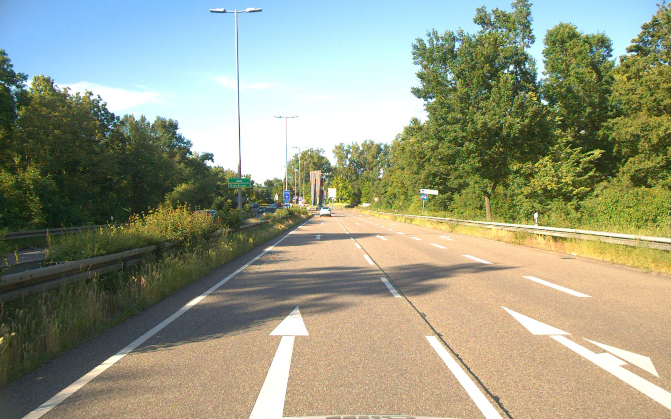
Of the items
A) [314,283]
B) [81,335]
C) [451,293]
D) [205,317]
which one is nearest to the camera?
[81,335]

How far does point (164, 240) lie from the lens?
12.2 m

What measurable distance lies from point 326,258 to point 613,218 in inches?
466

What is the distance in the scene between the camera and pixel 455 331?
7.14 meters

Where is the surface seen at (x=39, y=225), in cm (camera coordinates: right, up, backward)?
(-1760, -105, -3297)

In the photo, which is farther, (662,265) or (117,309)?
(662,265)

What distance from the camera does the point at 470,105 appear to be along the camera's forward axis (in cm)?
3106

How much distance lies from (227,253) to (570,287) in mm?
9119

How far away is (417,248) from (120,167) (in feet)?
115

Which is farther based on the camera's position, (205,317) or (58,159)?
(58,159)

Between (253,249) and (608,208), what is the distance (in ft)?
45.3

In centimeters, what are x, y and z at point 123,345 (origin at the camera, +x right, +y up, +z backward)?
(-243, -148, -630)

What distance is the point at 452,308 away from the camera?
8735 millimetres

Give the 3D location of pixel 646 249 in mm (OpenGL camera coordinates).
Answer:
(7712, -1046, -14249)

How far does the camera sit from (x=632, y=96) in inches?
1560

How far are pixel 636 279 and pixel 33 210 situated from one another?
102ft

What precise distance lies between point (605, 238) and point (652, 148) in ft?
73.2

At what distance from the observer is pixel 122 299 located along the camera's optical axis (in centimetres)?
874

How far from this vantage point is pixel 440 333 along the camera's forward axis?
22.8 ft

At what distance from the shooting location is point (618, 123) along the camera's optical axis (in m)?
38.9

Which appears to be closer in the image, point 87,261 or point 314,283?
point 87,261

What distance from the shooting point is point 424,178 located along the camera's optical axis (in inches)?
2564

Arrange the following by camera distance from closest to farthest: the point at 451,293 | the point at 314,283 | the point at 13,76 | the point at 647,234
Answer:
1. the point at 451,293
2. the point at 314,283
3. the point at 647,234
4. the point at 13,76
